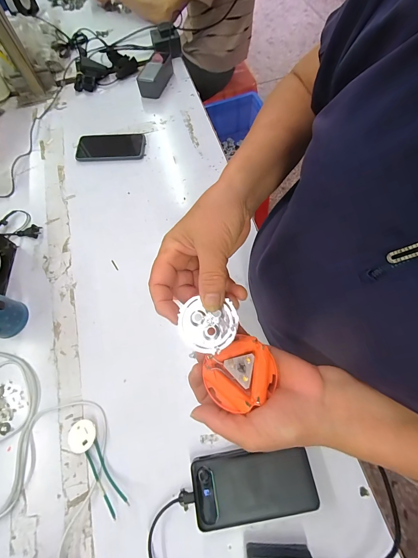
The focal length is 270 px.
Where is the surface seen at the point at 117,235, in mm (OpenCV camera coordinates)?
(-189, -95, 542)

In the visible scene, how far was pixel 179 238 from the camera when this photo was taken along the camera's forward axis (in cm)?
23.4

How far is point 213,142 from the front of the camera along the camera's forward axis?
0.61 metres

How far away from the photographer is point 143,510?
0.40m

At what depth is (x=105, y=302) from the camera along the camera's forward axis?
49.8 centimetres

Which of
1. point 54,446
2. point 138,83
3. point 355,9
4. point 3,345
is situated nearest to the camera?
point 355,9

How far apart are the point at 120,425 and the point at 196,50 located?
48.03 inches

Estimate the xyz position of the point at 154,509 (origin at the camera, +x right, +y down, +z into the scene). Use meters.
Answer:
(-0.075, 0.305, 0.403)

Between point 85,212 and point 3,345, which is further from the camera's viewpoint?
point 85,212

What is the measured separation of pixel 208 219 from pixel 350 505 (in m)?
0.44

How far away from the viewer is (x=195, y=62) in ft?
3.21

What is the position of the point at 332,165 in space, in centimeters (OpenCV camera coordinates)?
(9.6, -9.1, 20.6)

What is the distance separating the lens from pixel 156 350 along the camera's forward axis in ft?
1.54

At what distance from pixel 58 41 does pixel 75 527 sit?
3.667 ft

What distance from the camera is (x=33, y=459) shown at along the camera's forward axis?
0.43 meters

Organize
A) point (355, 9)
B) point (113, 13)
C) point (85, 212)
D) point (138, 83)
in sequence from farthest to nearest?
point (113, 13) > point (138, 83) > point (85, 212) > point (355, 9)

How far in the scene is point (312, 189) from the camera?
0.22 m

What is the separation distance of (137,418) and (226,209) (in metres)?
0.37

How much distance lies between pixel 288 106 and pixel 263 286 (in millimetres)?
213

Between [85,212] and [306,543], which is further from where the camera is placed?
[85,212]

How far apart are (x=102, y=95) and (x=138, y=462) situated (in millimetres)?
844

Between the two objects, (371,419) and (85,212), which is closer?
(371,419)

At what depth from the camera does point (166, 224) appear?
542mm
